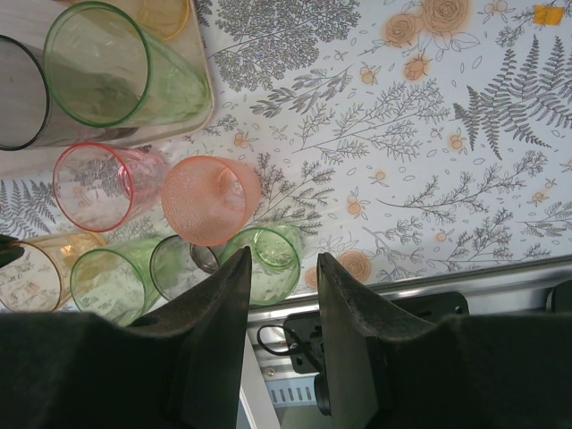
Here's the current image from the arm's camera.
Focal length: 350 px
direction to move the tray @ (x=27, y=20) to reach the peach tumbler @ (x=209, y=192), left or right: right
Vertical direction in the photo, the tray @ (x=27, y=20) to the peach tumbler @ (x=209, y=192): down.
